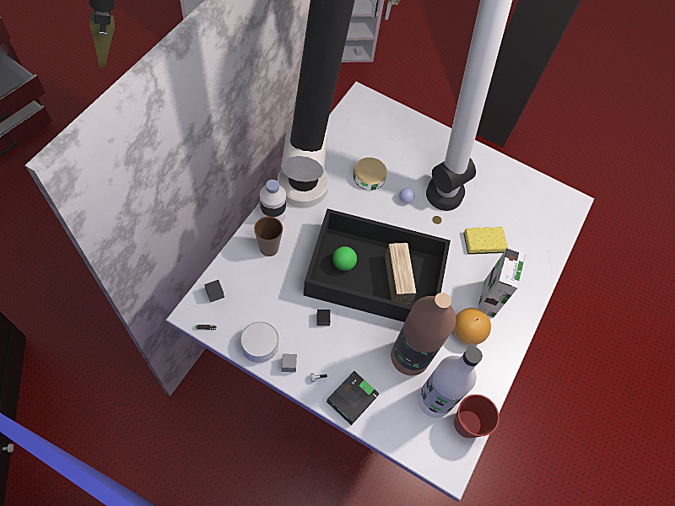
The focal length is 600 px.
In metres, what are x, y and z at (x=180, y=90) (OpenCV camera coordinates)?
(-0.324, -0.334, 1.240)

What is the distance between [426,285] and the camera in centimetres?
143.3

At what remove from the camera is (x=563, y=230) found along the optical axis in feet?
5.066

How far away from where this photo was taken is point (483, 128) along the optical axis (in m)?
2.829

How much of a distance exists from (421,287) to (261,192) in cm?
44.0

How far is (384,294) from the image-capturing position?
1.412 meters

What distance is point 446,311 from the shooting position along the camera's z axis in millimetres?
1094

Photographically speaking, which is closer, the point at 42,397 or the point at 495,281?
the point at 495,281

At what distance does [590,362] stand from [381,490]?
97.4 centimetres

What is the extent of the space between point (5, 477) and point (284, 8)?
1.718 meters

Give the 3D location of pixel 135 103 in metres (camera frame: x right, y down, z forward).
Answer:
(-0.377, -0.280, 1.125)

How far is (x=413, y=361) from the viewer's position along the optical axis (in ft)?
4.089

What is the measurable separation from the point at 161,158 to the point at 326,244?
0.430 metres

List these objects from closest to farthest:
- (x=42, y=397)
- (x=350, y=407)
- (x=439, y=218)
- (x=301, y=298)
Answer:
(x=350, y=407), (x=301, y=298), (x=439, y=218), (x=42, y=397)

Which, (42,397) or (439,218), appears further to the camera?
(42,397)

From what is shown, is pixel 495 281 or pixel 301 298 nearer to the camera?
pixel 495 281

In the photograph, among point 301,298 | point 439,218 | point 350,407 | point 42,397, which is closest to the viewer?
point 350,407

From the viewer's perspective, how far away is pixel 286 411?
218.6 centimetres

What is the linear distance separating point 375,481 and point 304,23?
59.33 inches

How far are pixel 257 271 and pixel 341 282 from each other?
198 millimetres

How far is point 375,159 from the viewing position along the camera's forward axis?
5.110 feet

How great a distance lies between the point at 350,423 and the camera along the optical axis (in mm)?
1259

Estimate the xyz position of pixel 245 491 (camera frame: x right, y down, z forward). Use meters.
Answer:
(-0.311, 0.810, 2.047)
